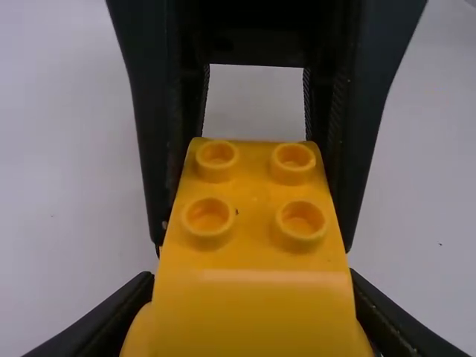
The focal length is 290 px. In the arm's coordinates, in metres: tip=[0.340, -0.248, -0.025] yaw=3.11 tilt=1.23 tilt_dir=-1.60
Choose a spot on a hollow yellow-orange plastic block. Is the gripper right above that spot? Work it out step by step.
Hollow yellow-orange plastic block: at (253, 282)
Where the gripper would land: (245, 286)
Offset right in the picture: about 0.002 m
Offset up in the picture: about -0.020 m
Picture right, in the arm's axes = (cos(yaw), sin(yaw)) = (cos(3.11), sin(3.11)) = (-1.000, 0.032)
Picture up, in the arm's axes = (-sin(yaw), cos(yaw)) = (-0.032, -1.000)
Move = offset right * picture right + offset up * picture up = 0.002 * (-1.000, 0.032) + (-0.020) * (-0.032, -1.000) = (-0.001, 0.020) m
Goal = tip + move = (0.340, -0.248) + (-0.001, 0.020) = (0.339, -0.228) m
Distance to move = sqrt((-0.001)^2 + 0.020^2) = 0.02002 m
Lined up (within 0.02 m)? 0.02002 >= 0.02, so no
